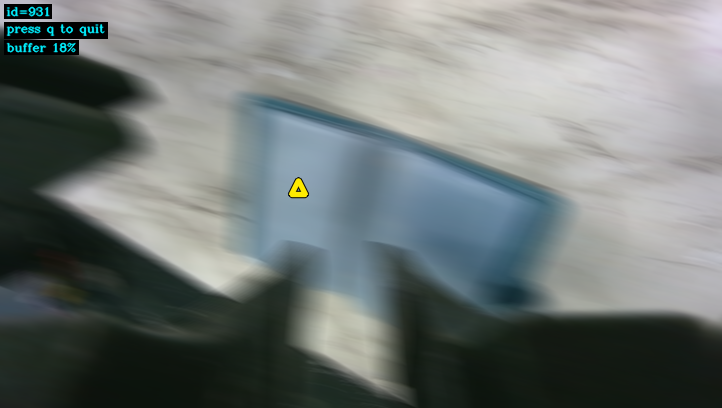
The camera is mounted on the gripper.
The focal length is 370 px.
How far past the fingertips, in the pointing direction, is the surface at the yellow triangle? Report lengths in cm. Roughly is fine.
5cm

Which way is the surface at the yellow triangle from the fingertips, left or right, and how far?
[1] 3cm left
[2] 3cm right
[1]

